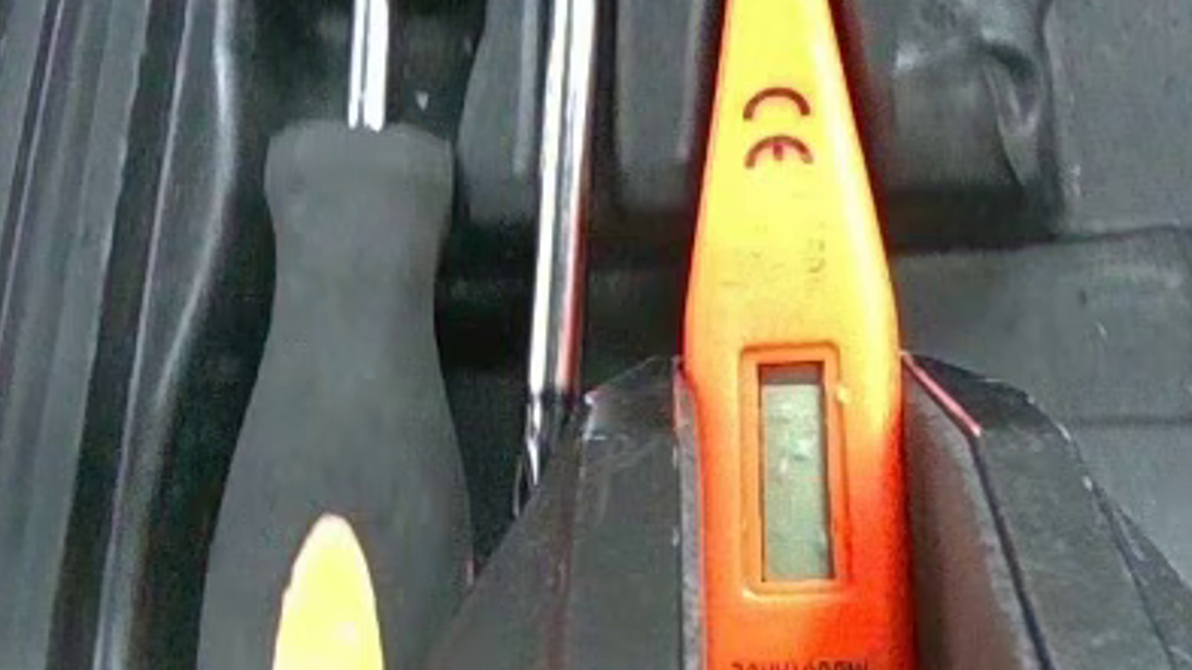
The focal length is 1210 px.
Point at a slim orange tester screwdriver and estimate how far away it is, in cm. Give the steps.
Location: (784, 359)
Edges: (698, 445), (898, 440)
Size in pixels = sqrt((898 - 698)^2 + (445 - 440)^2) = 200 px
Real size ≈ 1.4 cm
Distance from the camera = focal length * real size / size in pixels = 1210 * 1.4 / 200 = 8.5 cm
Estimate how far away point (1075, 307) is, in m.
0.11
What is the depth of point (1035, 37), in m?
0.10
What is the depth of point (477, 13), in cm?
11.9
